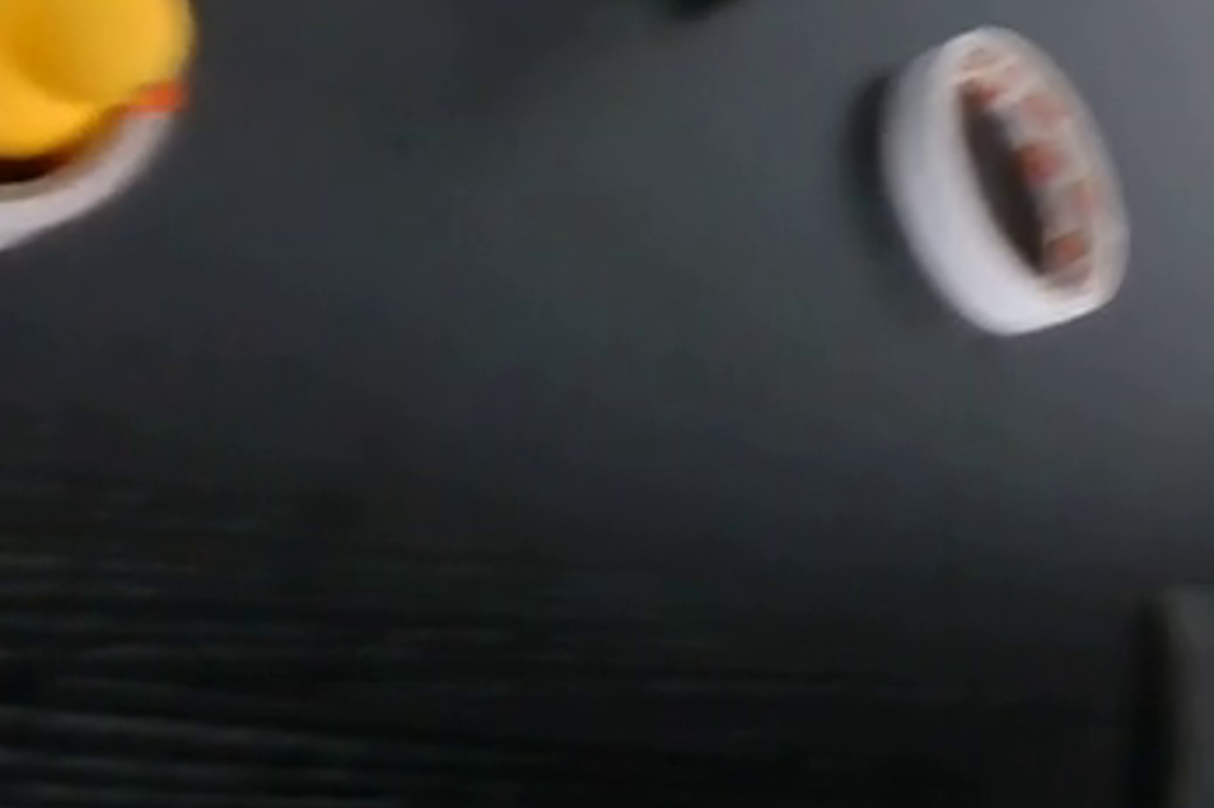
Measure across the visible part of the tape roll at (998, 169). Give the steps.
True size ≈ 9.4 cm
Edges: (934, 49), (1069, 318)
Size in the image = sqrt((1069 - 934)^2 + (318 - 49)^2) = 301 px
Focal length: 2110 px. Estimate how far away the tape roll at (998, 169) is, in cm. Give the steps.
Distance from the camera = focal length * true size / size in the image = 2110 * 9.4 / 301 = 65.9 cm
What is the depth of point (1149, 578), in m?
0.662
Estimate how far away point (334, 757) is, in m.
0.405
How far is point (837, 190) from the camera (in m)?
0.605
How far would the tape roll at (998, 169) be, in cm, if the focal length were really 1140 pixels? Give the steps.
Distance from the camera = focal length * true size / size in the image = 1140 * 9.4 / 301 = 35.6 cm
